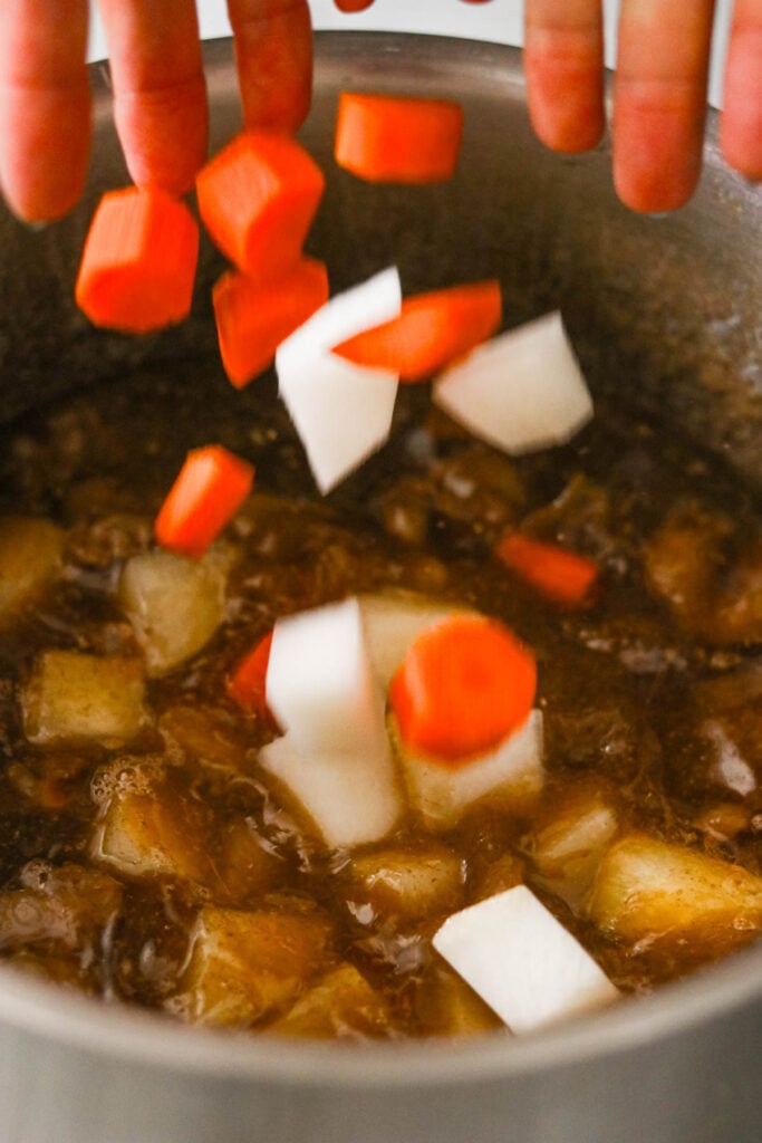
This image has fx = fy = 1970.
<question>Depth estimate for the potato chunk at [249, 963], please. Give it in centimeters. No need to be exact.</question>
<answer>32 centimeters.</answer>
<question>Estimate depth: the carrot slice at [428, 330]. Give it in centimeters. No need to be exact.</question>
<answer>36 centimeters.</answer>
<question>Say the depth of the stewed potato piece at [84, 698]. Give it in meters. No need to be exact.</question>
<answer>0.36 meters.</answer>
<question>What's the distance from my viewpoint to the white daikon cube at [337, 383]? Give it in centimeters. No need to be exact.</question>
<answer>35 centimeters.</answer>
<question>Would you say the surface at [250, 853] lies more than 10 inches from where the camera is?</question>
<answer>Yes.</answer>
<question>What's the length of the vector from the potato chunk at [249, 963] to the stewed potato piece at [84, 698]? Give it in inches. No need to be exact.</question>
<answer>3 inches.</answer>
